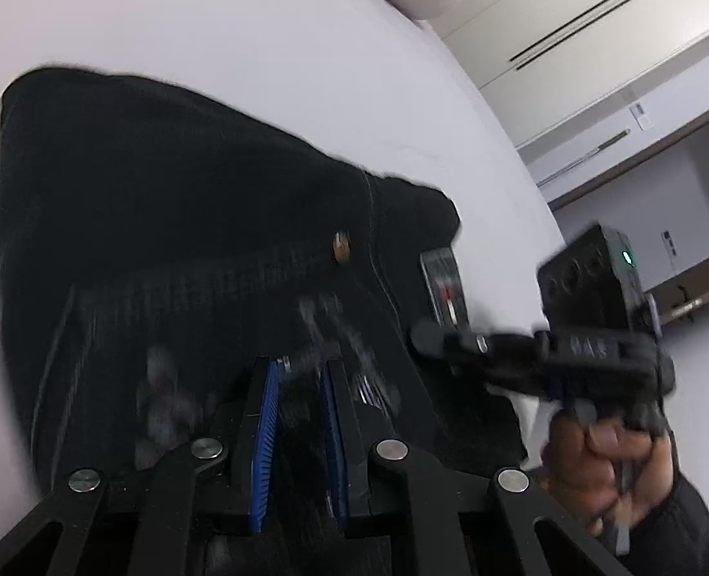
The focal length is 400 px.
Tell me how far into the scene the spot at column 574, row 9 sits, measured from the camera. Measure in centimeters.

171.2 centimeters

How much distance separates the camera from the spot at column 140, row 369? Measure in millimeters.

102 millimeters

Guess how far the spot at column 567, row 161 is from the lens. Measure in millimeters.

2359 millimeters

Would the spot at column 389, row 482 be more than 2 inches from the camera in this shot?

yes

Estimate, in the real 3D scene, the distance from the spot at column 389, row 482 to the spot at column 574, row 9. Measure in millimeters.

2733 millimeters

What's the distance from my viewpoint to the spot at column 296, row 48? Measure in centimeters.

30.9 centimeters

